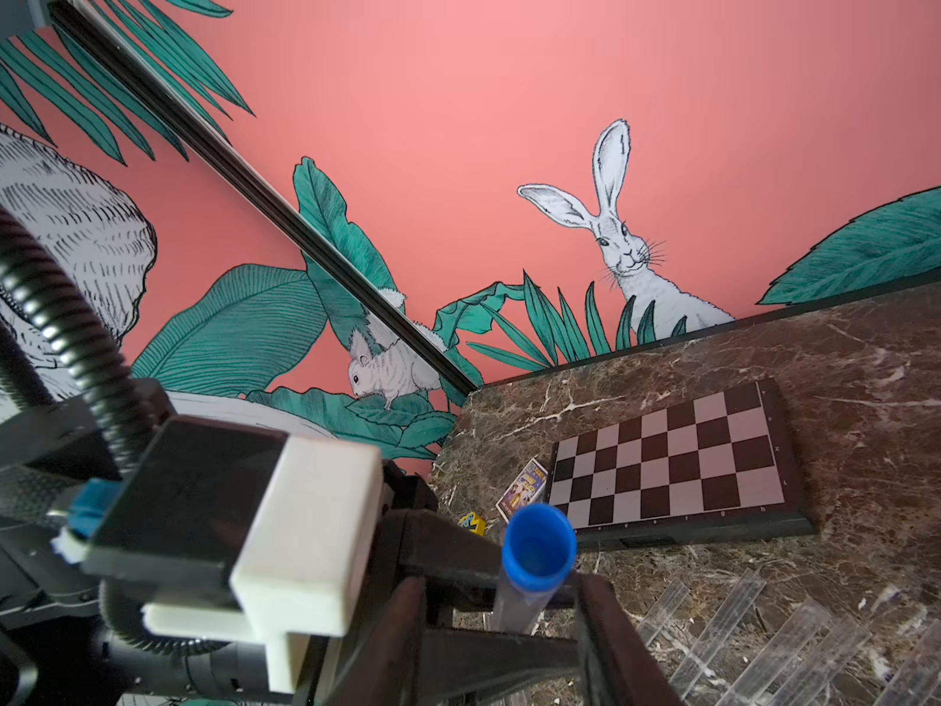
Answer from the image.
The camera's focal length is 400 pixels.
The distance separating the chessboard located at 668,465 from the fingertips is 15.0 inches.
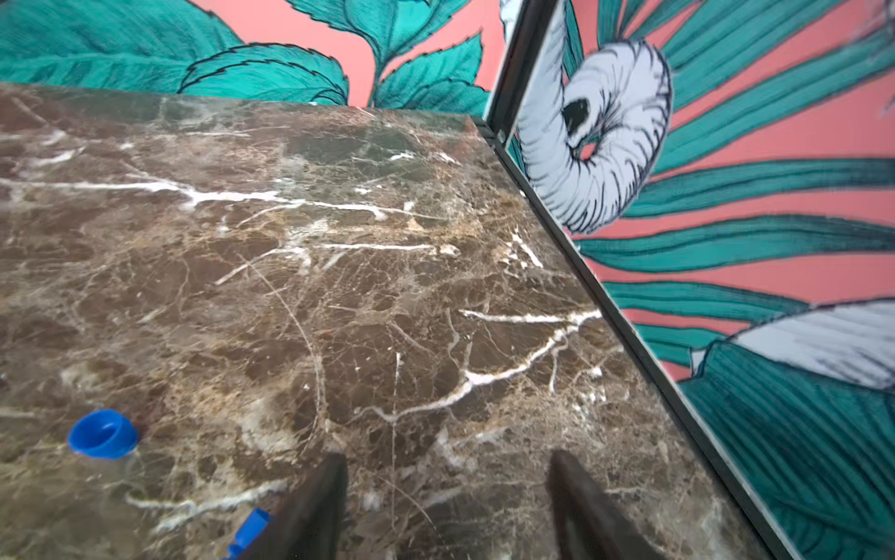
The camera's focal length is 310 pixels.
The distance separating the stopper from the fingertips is 5.8 inches.
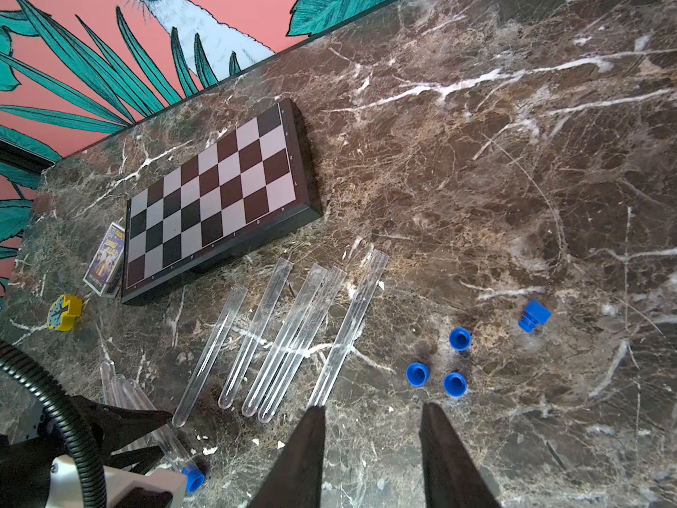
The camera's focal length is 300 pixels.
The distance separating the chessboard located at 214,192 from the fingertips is 13.3 inches.
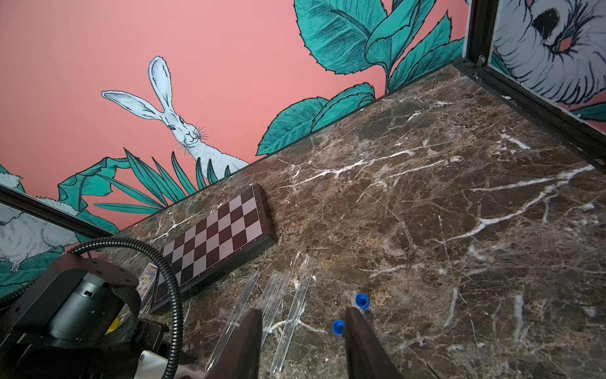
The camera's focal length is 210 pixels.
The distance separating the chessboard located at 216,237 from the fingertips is 15.1 inches.
